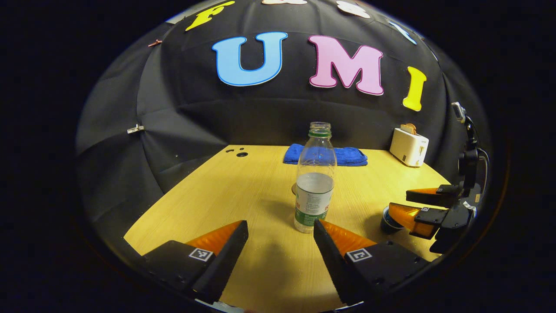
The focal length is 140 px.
the bottle @ (317, 158) width across - 2.0 inches
foreground pick, the bottle @ (317, 158) vs the blue cloth @ (350, 157) - the bottle
